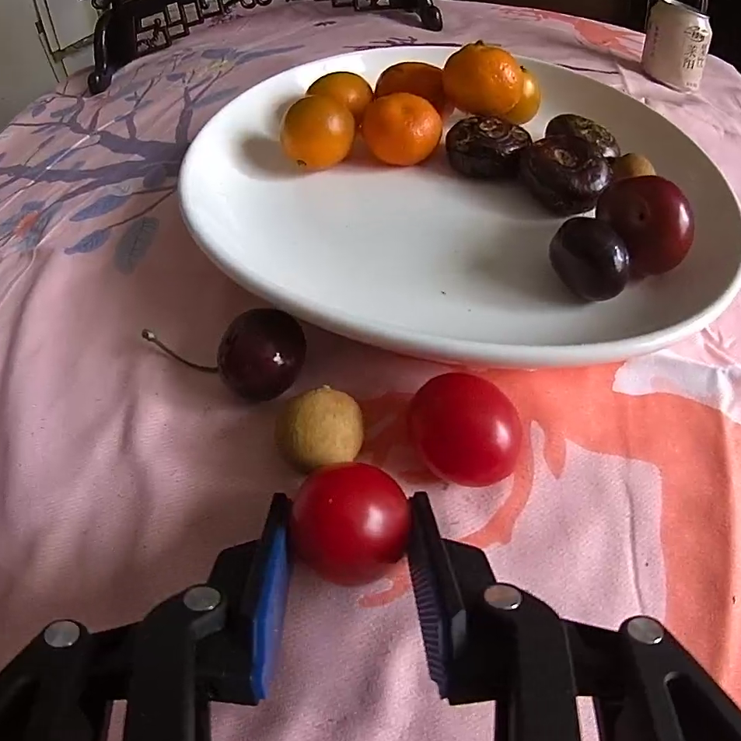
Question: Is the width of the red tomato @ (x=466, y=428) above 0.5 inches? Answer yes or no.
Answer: Yes.

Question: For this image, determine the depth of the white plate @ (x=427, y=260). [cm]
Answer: 17.5 centimeters.

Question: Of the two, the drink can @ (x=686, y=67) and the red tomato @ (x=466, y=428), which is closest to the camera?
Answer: The red tomato.

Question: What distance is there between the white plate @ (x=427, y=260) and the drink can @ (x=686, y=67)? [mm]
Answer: 393 millimeters.

